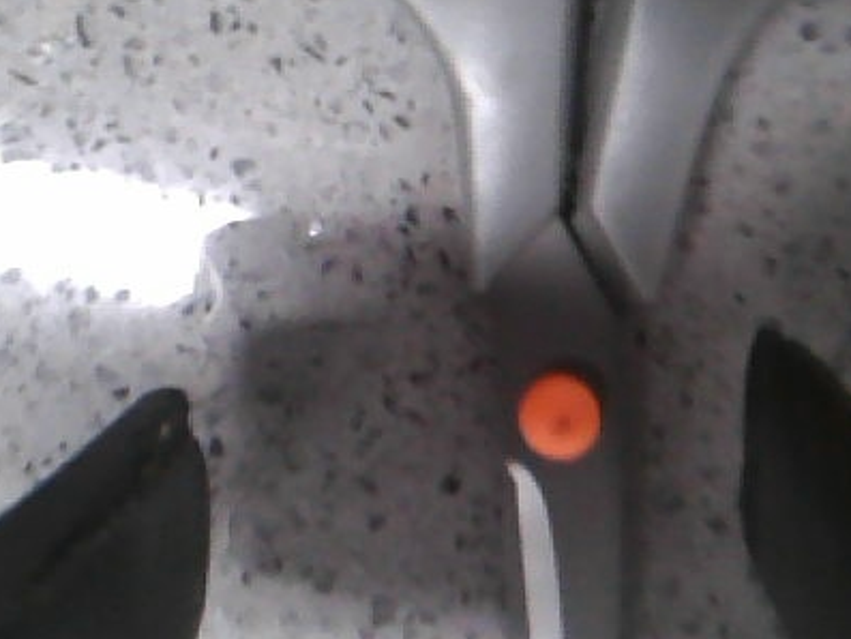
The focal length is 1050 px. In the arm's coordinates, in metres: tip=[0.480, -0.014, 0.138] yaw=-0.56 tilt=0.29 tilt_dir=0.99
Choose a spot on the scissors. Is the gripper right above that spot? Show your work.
Scissors: pixel (579, 164)
Where the gripper would land: (485, 416)
Error right in the picture ≈ 0.012 m
Error up in the picture ≈ 0.031 m
Picture right, in the arm's axes = (cos(yaw), sin(yaw)) = (cos(-0.56), sin(-0.56)) = (0.847, -0.531)
Picture up, in the arm's axes = (-sin(yaw), cos(yaw)) = (0.531, 0.847)
Move = error right * picture right + error up * picture up = 0.012 * (0.847, -0.531) + 0.031 * (0.531, 0.847) = (0.027, 0.020) m
Goal = tip + move = (0.480, -0.014) + (0.027, 0.020) = (0.507, 0.006) m
Length of the move = sqrt(0.027^2 + 0.020^2) = 0.034 m
Lined up (within 0.02 m)? 0.034 >= 0.02, so no
